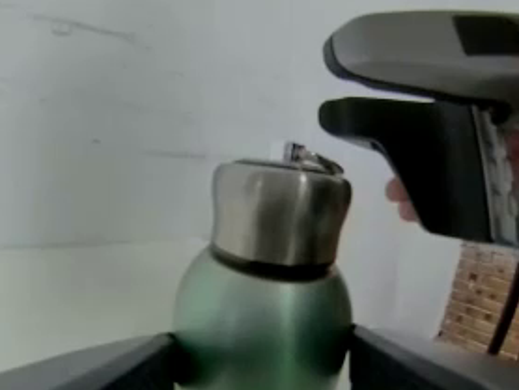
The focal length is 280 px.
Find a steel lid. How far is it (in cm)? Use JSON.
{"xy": [279, 213], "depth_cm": 9.6}
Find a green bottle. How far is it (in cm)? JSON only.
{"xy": [256, 389], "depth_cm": 9.7}
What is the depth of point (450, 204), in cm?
14.0
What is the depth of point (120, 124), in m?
0.35
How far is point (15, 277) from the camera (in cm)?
28.4
